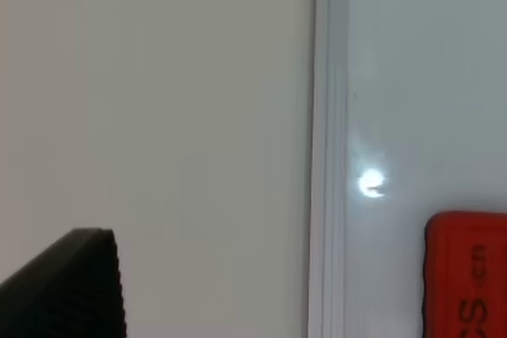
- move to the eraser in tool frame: right by 6 centimeters, then down by 16 centimeters, then forward by 19 centimeters
